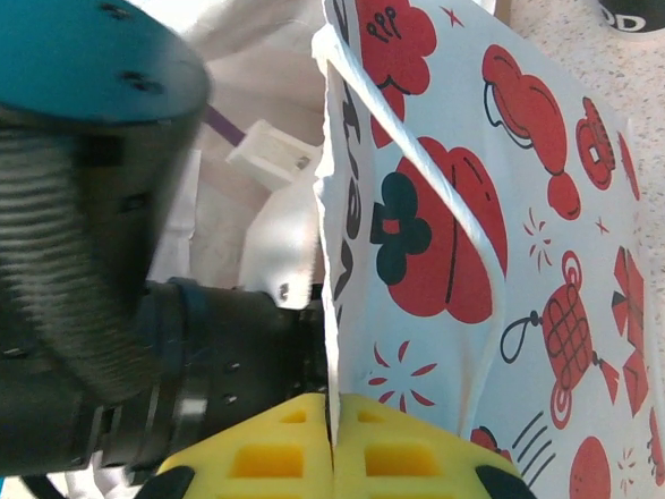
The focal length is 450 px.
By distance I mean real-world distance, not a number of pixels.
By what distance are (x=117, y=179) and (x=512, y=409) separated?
0.464ft

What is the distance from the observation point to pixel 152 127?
0.207 feet

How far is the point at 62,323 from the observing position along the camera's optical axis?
0.08m

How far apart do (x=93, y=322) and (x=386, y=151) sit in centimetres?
8.3

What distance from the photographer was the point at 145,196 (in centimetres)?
7.1

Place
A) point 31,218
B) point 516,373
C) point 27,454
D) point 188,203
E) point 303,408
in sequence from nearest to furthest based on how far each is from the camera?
point 31,218
point 303,408
point 27,454
point 516,373
point 188,203

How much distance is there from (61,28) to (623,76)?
388mm

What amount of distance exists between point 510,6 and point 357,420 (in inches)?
17.73

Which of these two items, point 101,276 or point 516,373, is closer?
point 101,276

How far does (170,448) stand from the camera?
0.12m

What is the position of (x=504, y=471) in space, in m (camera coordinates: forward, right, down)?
(0.062, 0.024, 0.031)

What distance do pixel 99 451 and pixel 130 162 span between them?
9.0 cm

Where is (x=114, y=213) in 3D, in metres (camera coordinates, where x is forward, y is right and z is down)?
(0.068, -0.034, -0.006)

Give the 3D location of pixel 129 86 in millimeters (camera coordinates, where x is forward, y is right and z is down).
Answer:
(67, -31, -25)

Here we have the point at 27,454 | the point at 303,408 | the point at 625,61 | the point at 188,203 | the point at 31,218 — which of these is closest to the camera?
the point at 31,218

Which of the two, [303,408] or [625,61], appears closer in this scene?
[303,408]

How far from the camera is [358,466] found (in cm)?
6.4

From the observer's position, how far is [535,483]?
0.501 ft

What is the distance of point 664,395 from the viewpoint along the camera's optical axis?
0.25 m

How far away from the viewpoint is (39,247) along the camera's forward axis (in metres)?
0.06

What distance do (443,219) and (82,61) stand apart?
0.327ft

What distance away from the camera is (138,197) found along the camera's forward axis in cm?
7.0

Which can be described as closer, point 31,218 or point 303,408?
point 31,218
